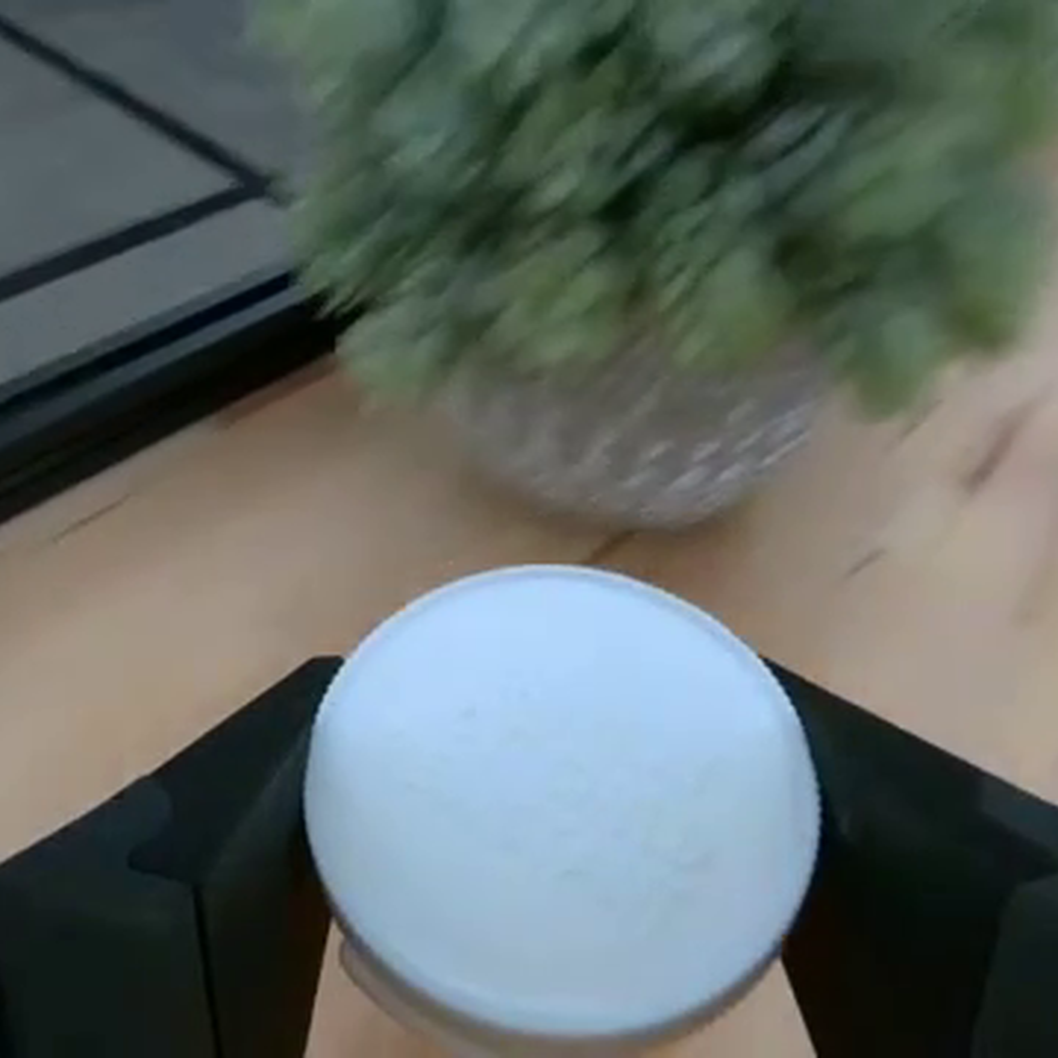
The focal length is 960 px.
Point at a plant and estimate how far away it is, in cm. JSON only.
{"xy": [724, 174], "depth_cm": 15.2}
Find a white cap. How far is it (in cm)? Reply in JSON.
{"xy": [559, 797], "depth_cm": 8.6}
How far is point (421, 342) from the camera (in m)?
0.170
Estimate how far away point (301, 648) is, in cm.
20.3
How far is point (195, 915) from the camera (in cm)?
6.2
